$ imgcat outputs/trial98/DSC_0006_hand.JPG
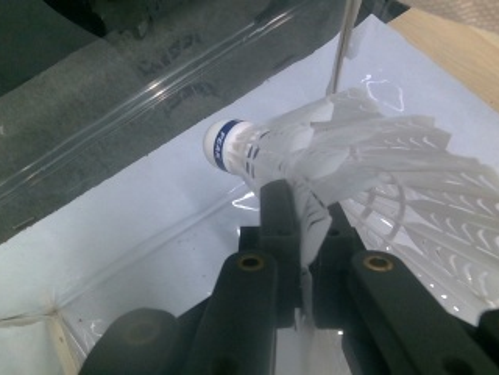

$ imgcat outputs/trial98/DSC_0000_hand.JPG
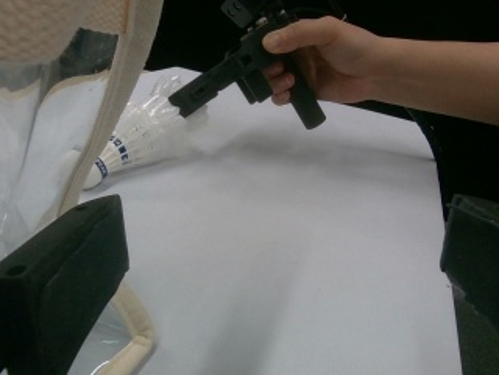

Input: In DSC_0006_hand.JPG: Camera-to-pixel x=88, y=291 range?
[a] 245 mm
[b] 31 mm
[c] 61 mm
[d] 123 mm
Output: [a] 245 mm
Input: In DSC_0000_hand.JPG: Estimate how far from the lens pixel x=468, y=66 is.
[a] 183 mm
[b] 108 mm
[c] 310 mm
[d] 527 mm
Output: [c] 310 mm
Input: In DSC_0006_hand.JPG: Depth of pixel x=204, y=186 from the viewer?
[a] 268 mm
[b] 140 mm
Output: [a] 268 mm
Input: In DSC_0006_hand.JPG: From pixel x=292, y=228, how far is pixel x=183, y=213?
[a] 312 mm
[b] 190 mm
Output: [b] 190 mm
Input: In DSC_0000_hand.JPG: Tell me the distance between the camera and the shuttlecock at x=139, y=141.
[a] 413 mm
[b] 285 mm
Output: [b] 285 mm
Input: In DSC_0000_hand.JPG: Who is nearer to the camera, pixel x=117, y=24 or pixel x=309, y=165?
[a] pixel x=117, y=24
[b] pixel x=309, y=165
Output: [a] pixel x=117, y=24
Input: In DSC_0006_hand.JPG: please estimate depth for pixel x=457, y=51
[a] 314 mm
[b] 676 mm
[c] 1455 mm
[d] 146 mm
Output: [a] 314 mm
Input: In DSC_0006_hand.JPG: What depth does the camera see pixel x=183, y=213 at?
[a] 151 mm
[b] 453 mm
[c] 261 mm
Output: [c] 261 mm
